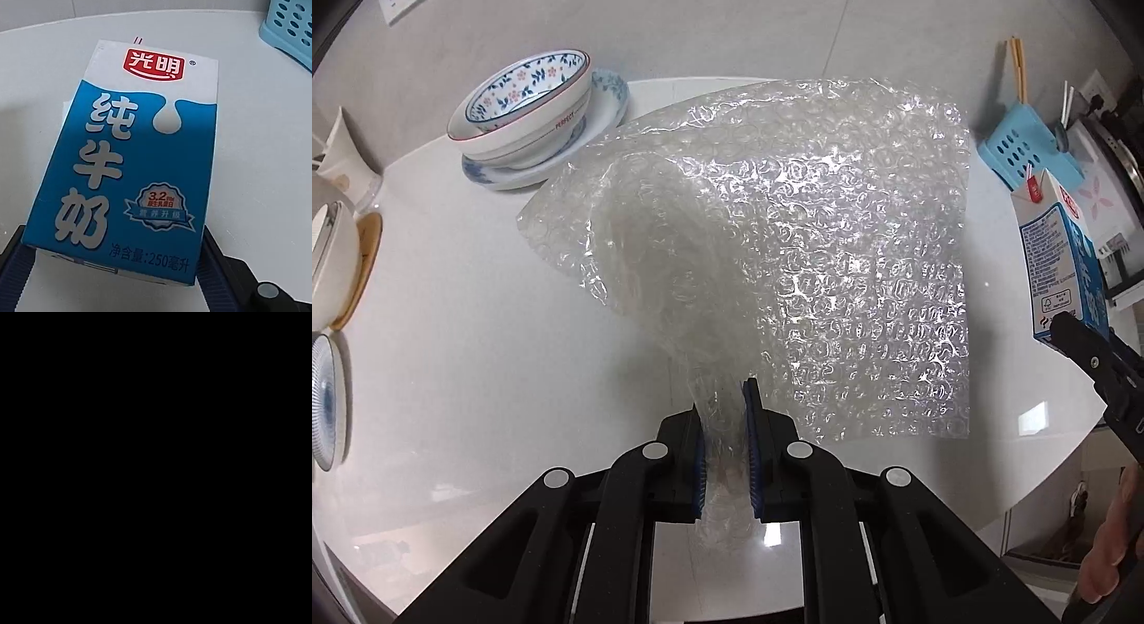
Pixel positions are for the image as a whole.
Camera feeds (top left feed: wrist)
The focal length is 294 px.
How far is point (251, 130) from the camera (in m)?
0.296
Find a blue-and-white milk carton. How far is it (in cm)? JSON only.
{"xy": [132, 157], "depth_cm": 10.6}
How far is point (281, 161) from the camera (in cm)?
27.5
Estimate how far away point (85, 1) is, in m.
0.394
